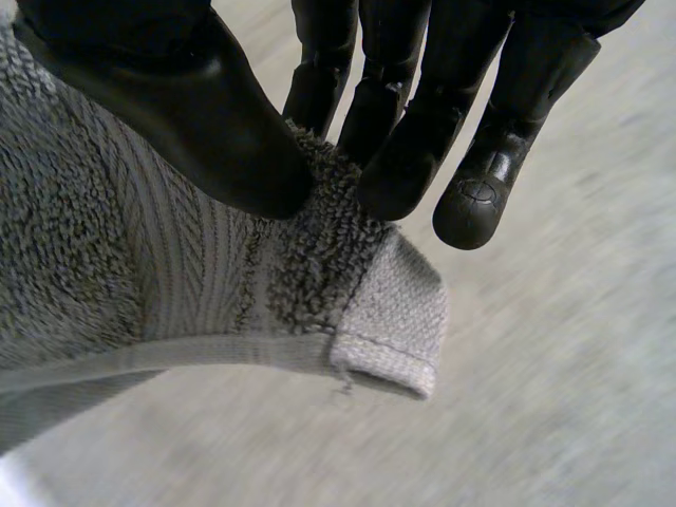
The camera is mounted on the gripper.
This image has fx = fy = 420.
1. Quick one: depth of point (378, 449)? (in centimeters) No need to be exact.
55cm
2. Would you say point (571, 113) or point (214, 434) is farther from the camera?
point (571, 113)
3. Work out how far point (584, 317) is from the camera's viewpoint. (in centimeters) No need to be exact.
59cm
